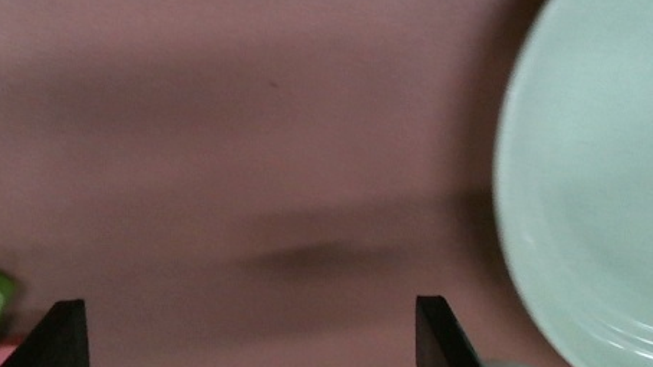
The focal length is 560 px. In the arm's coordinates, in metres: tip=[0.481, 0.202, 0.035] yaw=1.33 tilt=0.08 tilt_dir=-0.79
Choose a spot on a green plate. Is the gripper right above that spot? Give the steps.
Green plate: pixel (601, 189)
Where the gripper would land: (262, 245)
Error right in the image: about 0.120 m
Error up in the image: about 0.023 m
Image right, in the arm's axes = (cos(yaw), sin(yaw)) = (cos(1.33), sin(1.33)) = (0.238, 0.971)
Image up, in the arm's axes = (-sin(yaw), cos(yaw)) = (-0.971, 0.238)
Move = error right * image right + error up * image up = 0.120 * (0.238, 0.971) + 0.023 * (-0.971, 0.238) = (0.006, 0.122) m
Goal = tip + move = (0.481, 0.202) + (0.006, 0.122) = (0.487, 0.324) m
Length of the move = sqrt(0.006^2 + 0.122^2) = 0.122 m
Lined up (within 0.02 m)? 0.122 >= 0.02, so no
